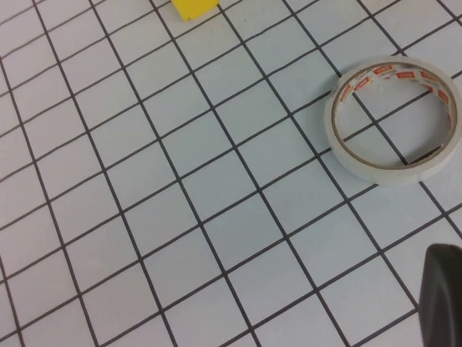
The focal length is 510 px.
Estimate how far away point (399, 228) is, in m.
0.33
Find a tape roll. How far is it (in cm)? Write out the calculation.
Location: (405, 68)
Endpoints: (394, 57), (394, 184)
Size in the image = 184 − 57 = 127 px
Actual size ≈ 9.1 cm
Distance from the camera = focal length × actual size / size in the image = 510 × 9.1 / 127 = 36.5 cm
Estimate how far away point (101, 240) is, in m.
0.37
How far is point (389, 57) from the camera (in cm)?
36.0
